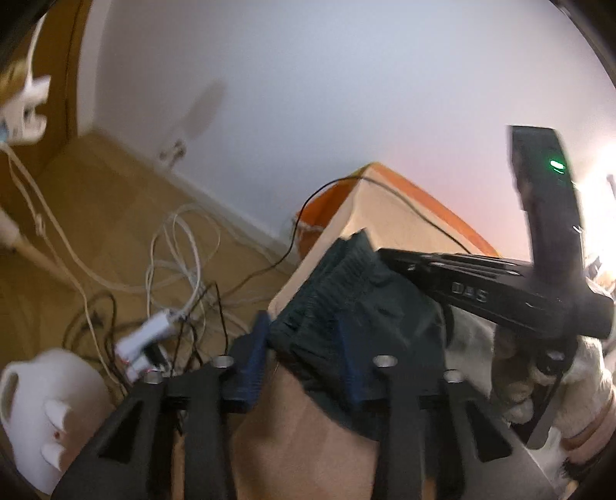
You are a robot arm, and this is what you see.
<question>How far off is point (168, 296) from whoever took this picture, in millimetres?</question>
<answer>434 millimetres.</answer>
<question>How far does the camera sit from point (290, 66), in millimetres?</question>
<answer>295 millimetres.</answer>
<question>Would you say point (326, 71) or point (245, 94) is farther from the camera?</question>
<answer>Point (245, 94).</answer>
